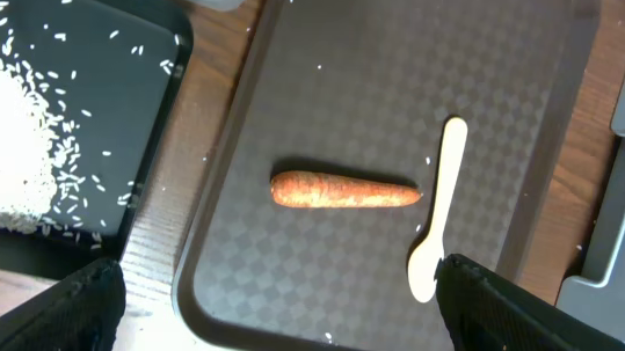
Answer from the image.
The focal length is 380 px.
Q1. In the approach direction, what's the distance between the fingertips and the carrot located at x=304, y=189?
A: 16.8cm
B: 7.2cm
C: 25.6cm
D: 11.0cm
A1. A

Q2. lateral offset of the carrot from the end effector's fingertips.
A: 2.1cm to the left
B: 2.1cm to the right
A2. B

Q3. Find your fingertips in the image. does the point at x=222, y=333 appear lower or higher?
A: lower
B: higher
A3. A

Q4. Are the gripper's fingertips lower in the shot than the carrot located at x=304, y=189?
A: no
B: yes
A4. B

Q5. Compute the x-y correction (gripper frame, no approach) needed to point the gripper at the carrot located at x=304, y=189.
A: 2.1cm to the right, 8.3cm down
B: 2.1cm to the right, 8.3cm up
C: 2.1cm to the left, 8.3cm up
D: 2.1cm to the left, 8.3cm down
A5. A

